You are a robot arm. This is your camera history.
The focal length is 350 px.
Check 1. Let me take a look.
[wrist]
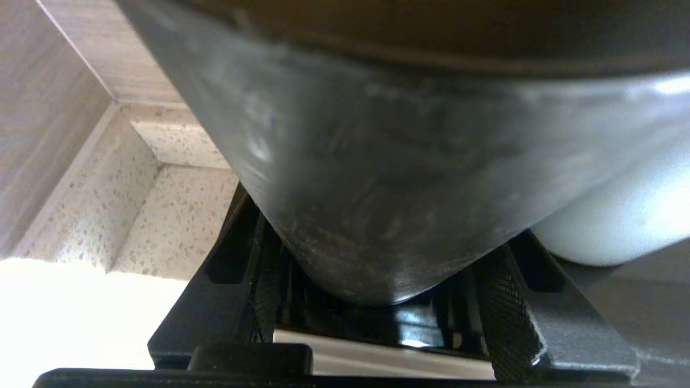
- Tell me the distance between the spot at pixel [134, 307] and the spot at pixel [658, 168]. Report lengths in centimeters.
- 22.9cm
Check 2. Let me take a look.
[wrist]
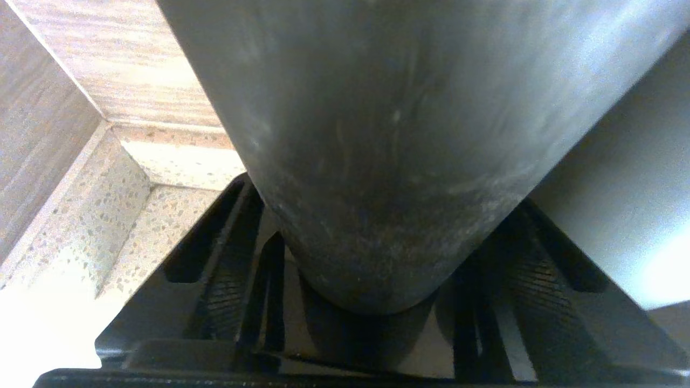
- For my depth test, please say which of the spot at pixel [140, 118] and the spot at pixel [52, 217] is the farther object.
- It would be the spot at pixel [140, 118].
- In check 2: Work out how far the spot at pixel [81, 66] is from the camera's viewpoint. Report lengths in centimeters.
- The spot at pixel [81, 66] sits about 17.0cm away.
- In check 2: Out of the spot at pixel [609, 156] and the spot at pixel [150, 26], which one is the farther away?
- It would be the spot at pixel [150, 26].
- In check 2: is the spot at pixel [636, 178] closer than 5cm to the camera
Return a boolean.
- False
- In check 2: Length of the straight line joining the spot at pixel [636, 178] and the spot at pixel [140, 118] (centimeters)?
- Around 22.0cm, point to point.
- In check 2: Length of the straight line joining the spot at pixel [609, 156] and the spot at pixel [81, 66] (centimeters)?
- approx 21.8cm
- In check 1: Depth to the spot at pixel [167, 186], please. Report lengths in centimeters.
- 23.1cm or so.
